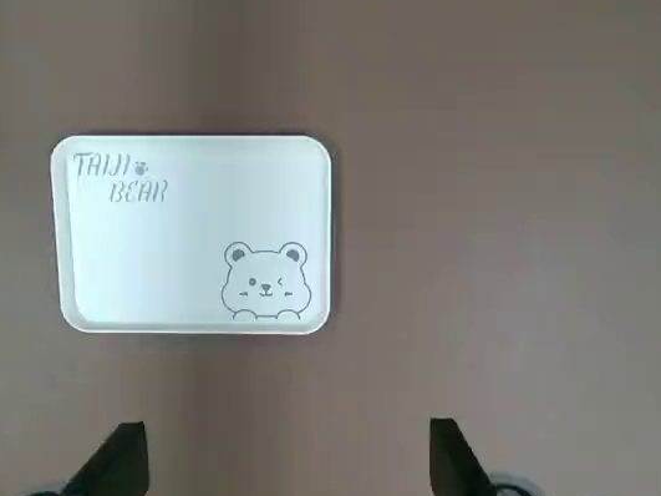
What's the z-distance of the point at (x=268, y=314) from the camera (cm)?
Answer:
55.4 cm
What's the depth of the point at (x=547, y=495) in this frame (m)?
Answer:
0.587 m
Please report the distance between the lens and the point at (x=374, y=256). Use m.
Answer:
0.548 m
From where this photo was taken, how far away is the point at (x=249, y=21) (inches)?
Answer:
20.3 in
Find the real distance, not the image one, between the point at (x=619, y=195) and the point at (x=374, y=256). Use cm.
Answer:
28.2 cm
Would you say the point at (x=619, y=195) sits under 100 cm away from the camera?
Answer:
yep
